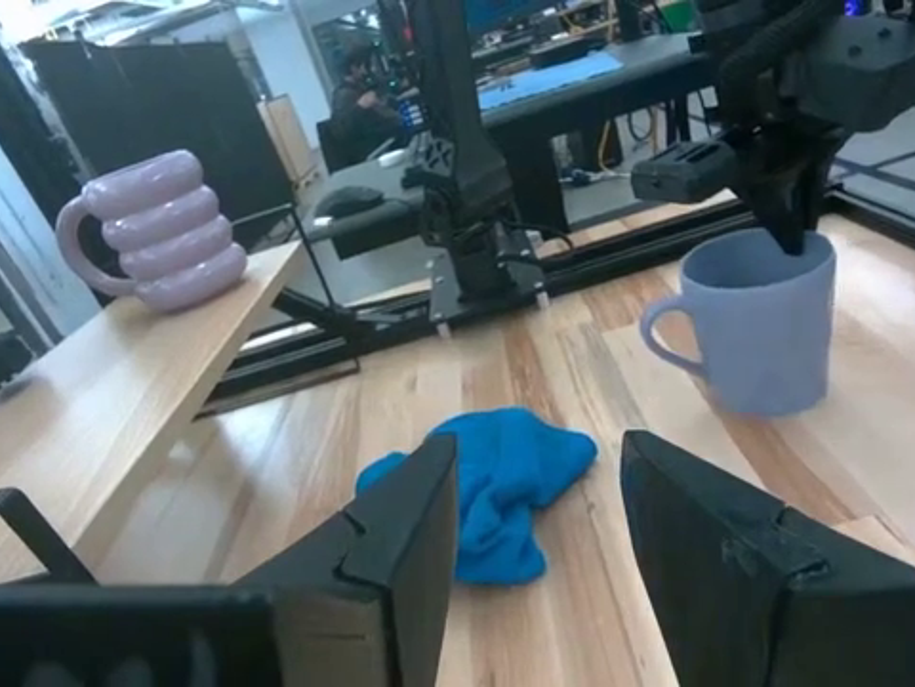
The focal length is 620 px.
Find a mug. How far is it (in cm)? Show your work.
Location: (750, 319)
Edges: (709, 386), (822, 235)
Span in the image = √((822 - 709)² + (386 - 235)²) = 189 px
Actual span ≈ 11.6 cm
Depth = focal length × actual span / span in the image = 620 × 11.6 / 189 = 38.1 cm
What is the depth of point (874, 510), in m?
0.312
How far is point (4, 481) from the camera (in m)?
0.299
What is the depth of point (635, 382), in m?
0.475
